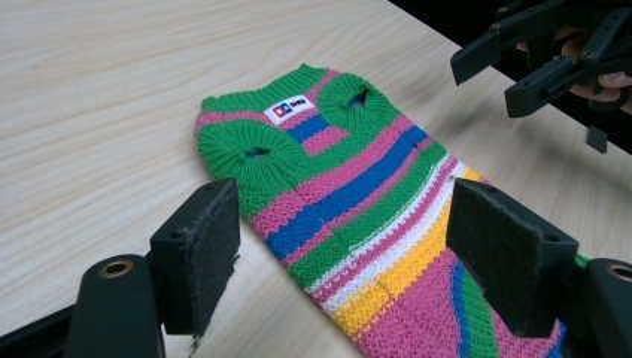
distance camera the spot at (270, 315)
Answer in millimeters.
151 millimeters.

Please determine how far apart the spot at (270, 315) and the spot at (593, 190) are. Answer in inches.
12.4 inches.

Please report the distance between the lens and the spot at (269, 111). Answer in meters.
0.223 meters.

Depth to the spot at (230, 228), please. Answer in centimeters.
9.2 centimeters.

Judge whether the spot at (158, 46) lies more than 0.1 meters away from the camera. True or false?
True.

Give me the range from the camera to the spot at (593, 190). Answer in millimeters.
293 millimeters.

